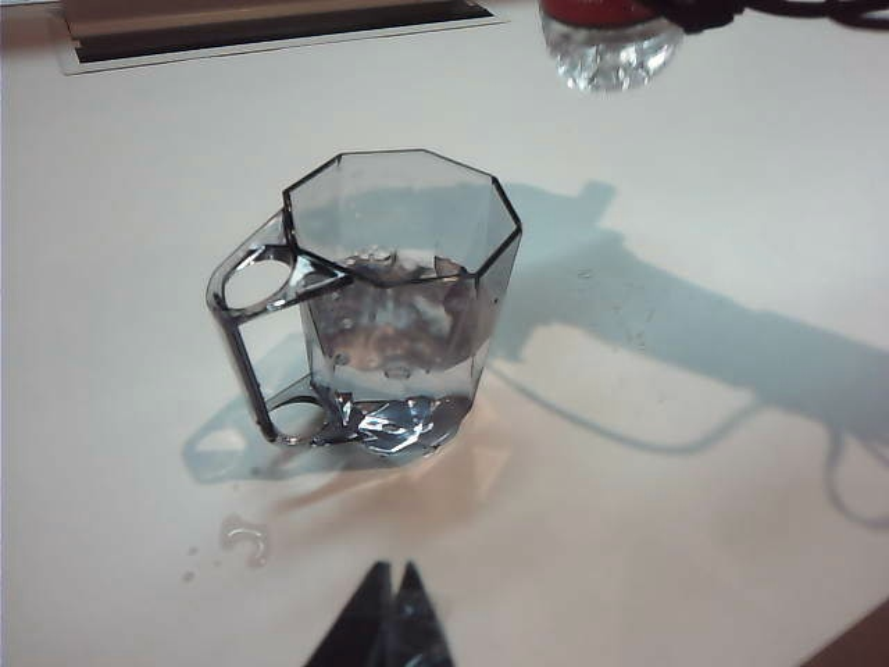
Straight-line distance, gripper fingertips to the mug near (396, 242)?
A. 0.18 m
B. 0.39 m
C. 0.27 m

A

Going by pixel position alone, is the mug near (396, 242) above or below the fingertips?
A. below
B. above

B

